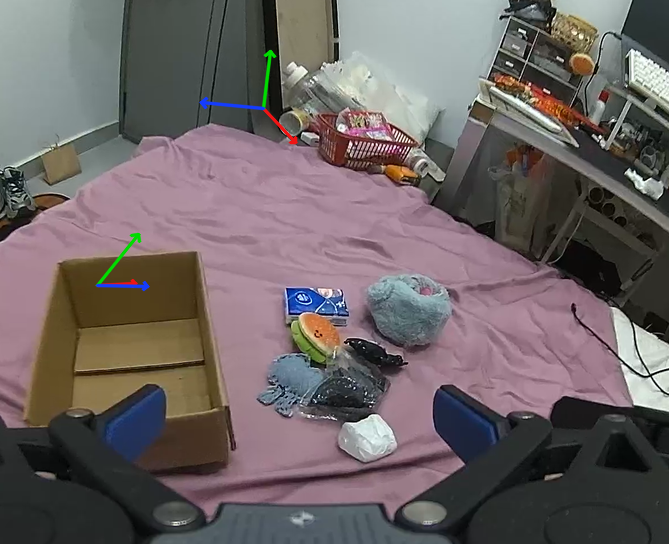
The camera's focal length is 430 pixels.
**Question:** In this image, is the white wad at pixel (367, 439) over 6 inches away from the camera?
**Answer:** yes

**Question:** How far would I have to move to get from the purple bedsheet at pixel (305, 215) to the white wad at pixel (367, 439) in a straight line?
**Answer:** approx. 15.3 inches

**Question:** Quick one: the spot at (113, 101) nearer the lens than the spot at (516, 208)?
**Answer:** no

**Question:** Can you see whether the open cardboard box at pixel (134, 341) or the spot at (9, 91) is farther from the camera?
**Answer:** the spot at (9, 91)

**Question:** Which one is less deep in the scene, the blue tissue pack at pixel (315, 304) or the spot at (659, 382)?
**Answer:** the blue tissue pack at pixel (315, 304)

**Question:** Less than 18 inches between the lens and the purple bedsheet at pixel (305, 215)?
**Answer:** no

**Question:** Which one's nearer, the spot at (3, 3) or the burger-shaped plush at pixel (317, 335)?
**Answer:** the burger-shaped plush at pixel (317, 335)

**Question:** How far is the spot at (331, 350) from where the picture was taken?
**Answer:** approx. 17.2 inches

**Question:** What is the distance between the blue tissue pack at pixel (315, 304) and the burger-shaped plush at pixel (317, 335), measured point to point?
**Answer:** approx. 2.3 inches

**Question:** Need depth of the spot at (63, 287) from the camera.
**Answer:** approx. 14.5 inches

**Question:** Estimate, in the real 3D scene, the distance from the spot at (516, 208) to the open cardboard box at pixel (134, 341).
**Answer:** approx. 36.5 inches

